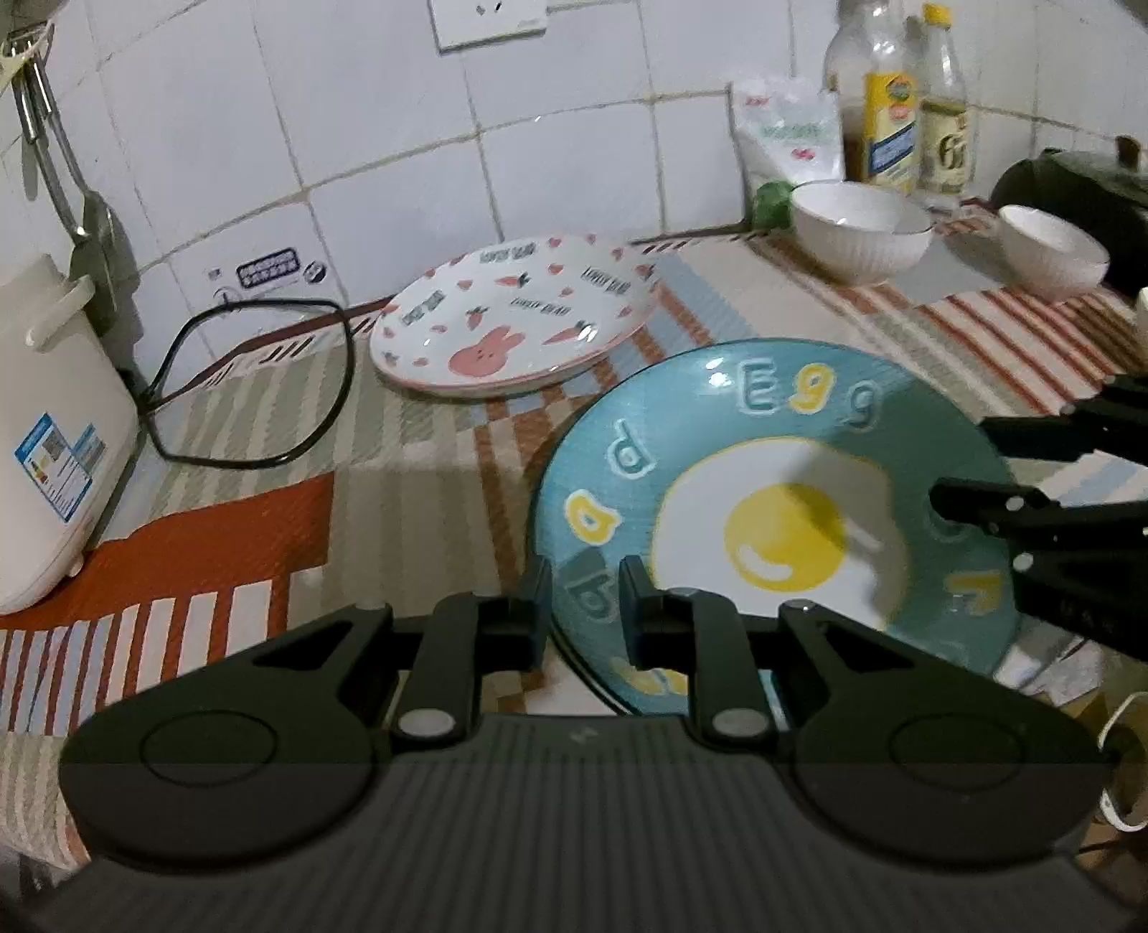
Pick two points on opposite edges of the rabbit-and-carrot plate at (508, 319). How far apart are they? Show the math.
Physical span ~ 19.6 cm
Opposite edges: (370, 351), (656, 285)
Span in the image = sqrt((656 - 370)**2 + (351 - 285)**2) = 294 px
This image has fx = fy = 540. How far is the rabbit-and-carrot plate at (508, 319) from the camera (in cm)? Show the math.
Depth = focal length * physical span / span in the image = 540 * 19.6 / 294 = 36.0 cm
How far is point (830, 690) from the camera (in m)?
0.064
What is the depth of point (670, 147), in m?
0.427
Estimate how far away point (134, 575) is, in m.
0.253
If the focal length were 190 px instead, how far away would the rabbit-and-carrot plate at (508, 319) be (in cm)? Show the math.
Depth = focal length * physical span / span in the image = 190 * 19.6 / 294 = 12.7 cm
